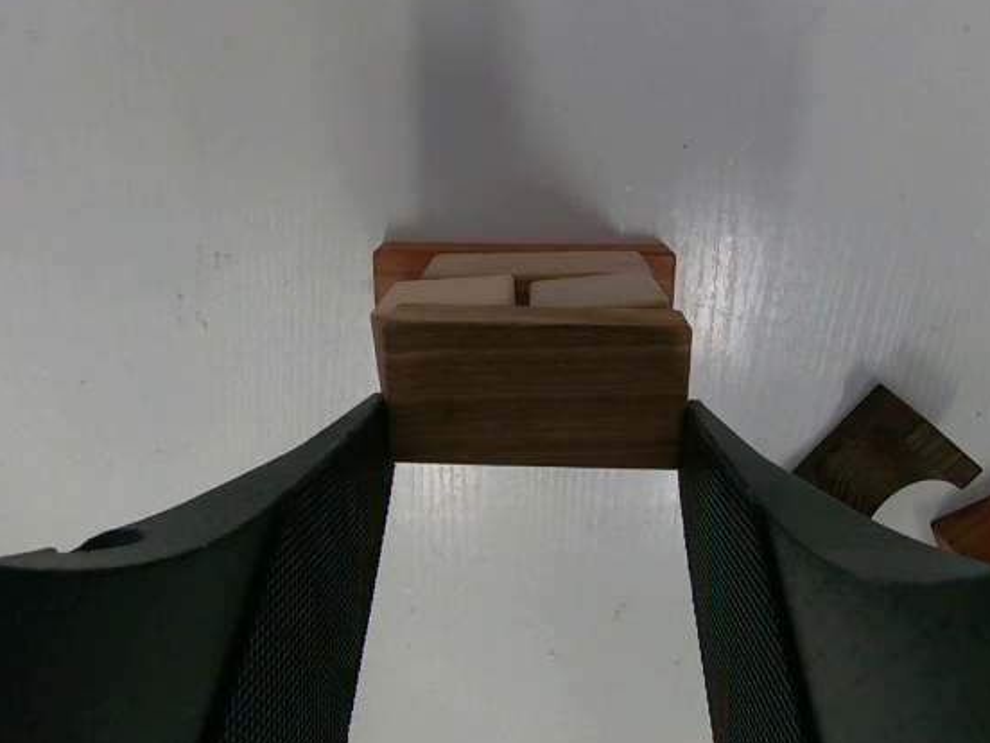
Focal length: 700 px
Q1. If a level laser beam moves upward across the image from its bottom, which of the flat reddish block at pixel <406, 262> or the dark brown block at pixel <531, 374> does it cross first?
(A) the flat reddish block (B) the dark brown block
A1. (B)

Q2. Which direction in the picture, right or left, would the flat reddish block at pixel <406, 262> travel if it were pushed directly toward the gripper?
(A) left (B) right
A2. (B)

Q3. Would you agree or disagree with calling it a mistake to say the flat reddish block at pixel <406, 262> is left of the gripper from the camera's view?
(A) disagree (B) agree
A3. (A)

